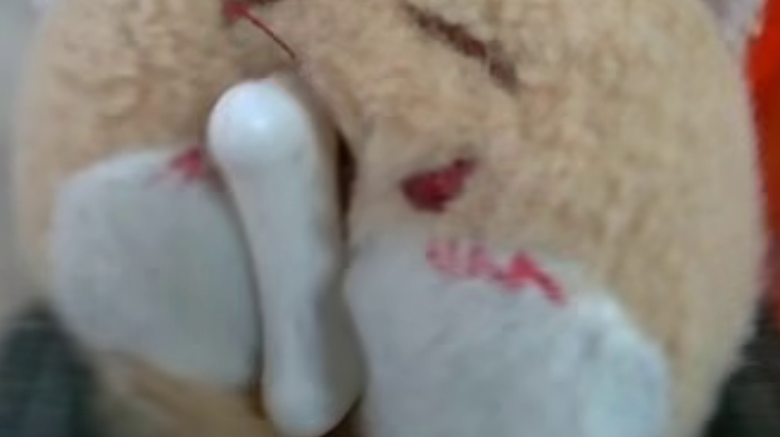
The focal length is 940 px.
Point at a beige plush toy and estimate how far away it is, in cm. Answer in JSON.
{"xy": [391, 205], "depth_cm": 6.7}
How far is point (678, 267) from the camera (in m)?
0.065
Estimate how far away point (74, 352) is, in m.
0.076
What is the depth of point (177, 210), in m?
0.072
